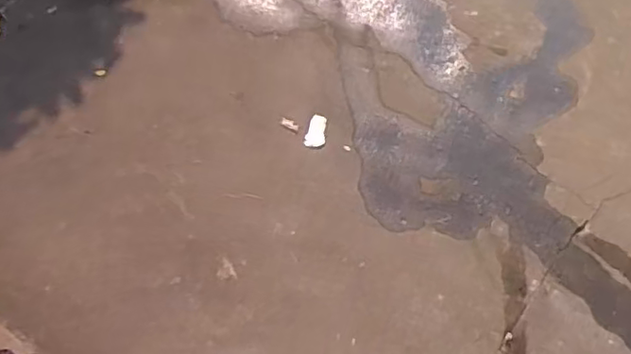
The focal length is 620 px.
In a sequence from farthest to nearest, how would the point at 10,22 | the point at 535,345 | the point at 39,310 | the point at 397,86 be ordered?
the point at 10,22, the point at 397,86, the point at 39,310, the point at 535,345

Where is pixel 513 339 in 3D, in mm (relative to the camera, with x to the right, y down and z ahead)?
(522, 428, 1575)

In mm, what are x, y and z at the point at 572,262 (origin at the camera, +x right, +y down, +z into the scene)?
(703, 235, 1631)

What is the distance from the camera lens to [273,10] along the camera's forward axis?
2.142 m

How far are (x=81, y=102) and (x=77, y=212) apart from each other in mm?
375

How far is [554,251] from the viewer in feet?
5.458

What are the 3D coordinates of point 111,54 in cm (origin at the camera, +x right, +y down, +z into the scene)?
(-66.5, -40.2, 210.5)

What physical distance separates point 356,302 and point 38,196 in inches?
39.41

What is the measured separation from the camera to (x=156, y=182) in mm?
1818

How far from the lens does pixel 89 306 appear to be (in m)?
1.708

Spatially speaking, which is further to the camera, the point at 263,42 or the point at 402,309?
the point at 263,42

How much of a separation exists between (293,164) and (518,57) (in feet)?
2.737

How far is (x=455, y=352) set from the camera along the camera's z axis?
1.577 meters

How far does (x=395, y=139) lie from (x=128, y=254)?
825 mm

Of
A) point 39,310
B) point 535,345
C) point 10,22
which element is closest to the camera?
point 535,345

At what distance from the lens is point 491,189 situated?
69.50 inches

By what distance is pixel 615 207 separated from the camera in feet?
5.660

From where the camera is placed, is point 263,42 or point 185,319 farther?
point 263,42

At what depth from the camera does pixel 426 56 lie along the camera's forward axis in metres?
1.998

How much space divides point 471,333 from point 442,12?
3.628 feet

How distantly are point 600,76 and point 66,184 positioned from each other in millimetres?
1687

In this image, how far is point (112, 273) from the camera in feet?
5.608

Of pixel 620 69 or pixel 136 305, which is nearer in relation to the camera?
pixel 136 305
